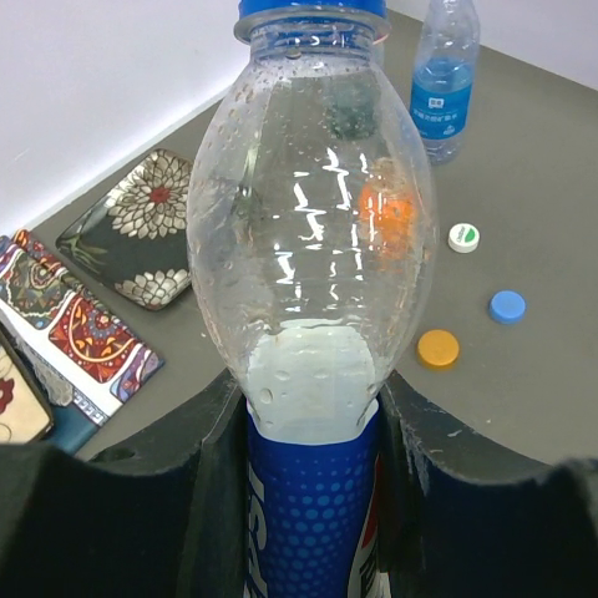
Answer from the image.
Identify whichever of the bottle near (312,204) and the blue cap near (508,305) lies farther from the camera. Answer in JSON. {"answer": "blue cap"}
